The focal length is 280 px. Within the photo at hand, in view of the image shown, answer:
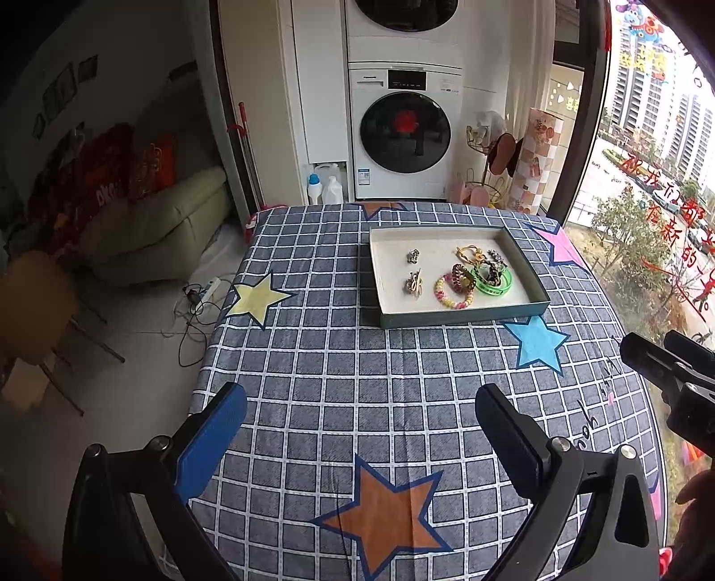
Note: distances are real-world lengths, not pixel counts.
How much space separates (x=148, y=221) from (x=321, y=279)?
987mm

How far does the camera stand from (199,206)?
1023 mm

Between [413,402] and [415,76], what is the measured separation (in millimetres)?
1465

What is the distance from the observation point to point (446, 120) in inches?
46.73

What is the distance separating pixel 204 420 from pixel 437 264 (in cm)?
46.3

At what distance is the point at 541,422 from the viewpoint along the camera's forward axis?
291 millimetres

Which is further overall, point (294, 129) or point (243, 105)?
point (294, 129)

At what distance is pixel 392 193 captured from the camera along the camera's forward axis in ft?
5.202

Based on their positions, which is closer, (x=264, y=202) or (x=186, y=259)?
(x=186, y=259)

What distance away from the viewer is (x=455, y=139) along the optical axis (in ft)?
4.165

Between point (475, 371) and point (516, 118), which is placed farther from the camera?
point (516, 118)

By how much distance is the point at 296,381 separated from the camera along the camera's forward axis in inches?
13.91

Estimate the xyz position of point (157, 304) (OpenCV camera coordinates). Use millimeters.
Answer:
(-1087, -6, 1184)

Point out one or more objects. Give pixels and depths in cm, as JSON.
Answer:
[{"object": "washing machine", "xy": [404, 134], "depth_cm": 126.8}, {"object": "sofa", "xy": [156, 232], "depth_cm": 90.7}, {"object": "shallow teal tray", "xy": [464, 316], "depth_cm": 38.6}]

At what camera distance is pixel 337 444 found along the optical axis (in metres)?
0.299

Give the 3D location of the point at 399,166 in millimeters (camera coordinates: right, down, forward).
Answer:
(221, -797, 1424)

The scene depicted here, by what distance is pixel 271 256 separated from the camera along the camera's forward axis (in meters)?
0.518

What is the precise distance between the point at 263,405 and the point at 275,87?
1.193 m
